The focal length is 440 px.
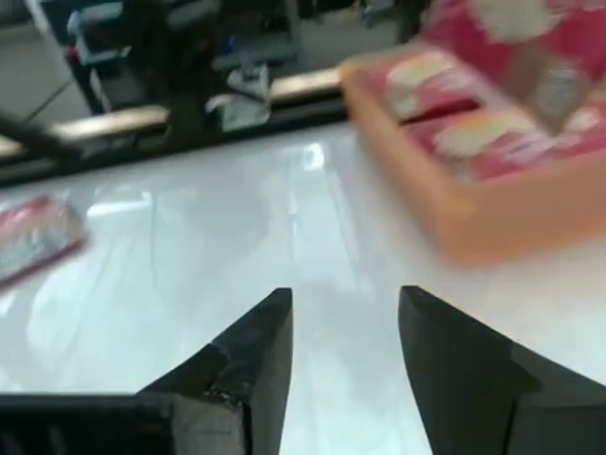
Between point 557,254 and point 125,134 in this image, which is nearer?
point 557,254

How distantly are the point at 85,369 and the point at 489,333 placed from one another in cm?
24.9

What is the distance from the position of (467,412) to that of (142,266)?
293 millimetres

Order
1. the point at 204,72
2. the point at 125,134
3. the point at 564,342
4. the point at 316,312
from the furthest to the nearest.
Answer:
the point at 125,134, the point at 204,72, the point at 316,312, the point at 564,342

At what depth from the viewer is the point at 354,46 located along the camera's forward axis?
3075 mm

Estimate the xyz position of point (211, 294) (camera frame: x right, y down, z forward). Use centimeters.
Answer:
(-6.0, 4.5, 29.0)

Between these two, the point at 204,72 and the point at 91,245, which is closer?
the point at 91,245

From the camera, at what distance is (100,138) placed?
49.0 cm

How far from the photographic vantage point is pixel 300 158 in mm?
415

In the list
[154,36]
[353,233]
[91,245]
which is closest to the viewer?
[353,233]

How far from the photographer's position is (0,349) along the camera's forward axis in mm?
280

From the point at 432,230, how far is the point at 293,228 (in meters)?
0.10

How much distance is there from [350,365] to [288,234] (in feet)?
0.40

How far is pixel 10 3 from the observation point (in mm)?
4624

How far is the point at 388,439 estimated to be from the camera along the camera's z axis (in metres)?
0.20

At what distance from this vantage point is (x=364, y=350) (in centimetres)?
23.6

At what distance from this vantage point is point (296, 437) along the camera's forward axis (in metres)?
0.20

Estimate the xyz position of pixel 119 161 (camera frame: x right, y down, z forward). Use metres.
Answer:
(-0.197, -0.071, 0.467)

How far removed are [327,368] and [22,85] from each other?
452.3 cm

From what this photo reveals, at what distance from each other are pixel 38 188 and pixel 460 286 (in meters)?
0.43

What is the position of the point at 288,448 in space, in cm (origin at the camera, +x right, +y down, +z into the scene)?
(-0.7, 10.2, 20.1)

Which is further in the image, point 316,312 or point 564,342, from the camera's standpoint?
point 316,312

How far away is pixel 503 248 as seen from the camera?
0.26 meters
